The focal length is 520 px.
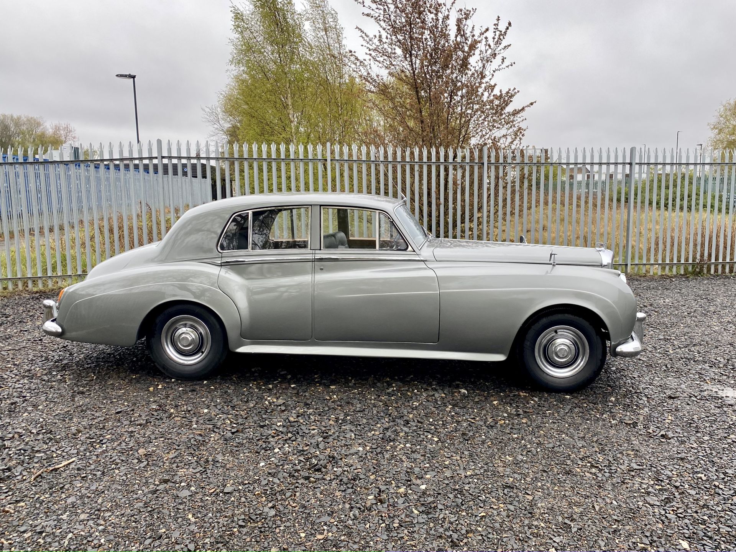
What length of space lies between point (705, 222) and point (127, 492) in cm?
1174

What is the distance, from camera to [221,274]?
439 cm

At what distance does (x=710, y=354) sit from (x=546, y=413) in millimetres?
2725

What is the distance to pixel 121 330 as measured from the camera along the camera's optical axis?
14.4ft

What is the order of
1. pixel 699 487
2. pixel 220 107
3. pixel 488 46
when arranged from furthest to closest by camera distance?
pixel 220 107 > pixel 488 46 > pixel 699 487

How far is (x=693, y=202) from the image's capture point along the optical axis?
1031 centimetres

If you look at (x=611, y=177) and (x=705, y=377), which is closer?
(x=705, y=377)

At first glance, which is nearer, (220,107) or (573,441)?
(573,441)

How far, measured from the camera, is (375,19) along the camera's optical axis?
11.2 meters

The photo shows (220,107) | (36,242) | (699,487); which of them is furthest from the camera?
(220,107)

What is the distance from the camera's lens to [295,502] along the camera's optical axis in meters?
2.79

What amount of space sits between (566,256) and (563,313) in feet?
1.75

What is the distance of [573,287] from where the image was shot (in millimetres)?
4039

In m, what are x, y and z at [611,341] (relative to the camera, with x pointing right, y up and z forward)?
(1.93, -0.52, 4.09)

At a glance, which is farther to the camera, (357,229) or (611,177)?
(611,177)

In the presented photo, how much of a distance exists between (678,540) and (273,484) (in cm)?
209

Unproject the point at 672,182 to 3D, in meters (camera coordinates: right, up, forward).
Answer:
(6.23, 1.91, 10.54)

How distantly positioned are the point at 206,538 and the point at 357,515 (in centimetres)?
75

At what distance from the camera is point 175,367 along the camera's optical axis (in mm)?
4504

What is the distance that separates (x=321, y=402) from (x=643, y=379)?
293 cm

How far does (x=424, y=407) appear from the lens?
405 centimetres

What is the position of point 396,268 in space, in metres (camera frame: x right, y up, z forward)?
(0.24, 0.06, 4.28)

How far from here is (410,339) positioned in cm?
425
